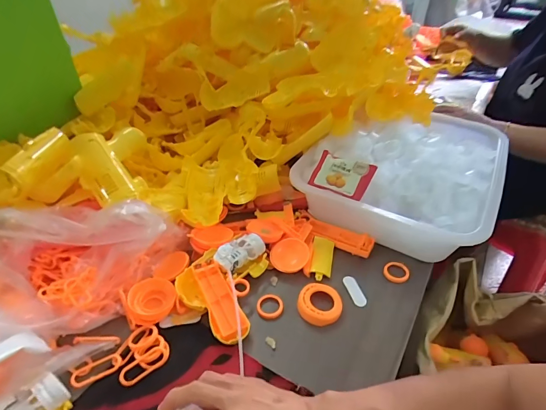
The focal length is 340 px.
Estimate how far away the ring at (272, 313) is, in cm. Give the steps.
Opposite edges: (256, 306), (283, 306)
Real span ≈ 3.7 cm
Span in pixels = 283 - 256 = 27 px
Depth = focal length * real span / span in pixels = 340 * 3.7 / 27 = 46.6 cm
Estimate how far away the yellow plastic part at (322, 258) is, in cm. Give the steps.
Opposite edges: (323, 237), (318, 281)
Real span ≈ 6.5 cm
Span in pixels = sqrt((323 - 318)^2 + (281 - 237)^2) = 44 px
Depth = focal length * real span / span in pixels = 340 * 6.5 / 44 = 50.2 cm
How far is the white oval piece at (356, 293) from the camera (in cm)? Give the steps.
Opposite edges: (346, 276), (363, 307)
Real span ≈ 4.9 cm
Span in pixels = sqrt((363 - 346)^2 + (307 - 276)^2) = 35 px
Depth = focal length * real span / span in pixels = 340 * 4.9 / 35 = 47.6 cm
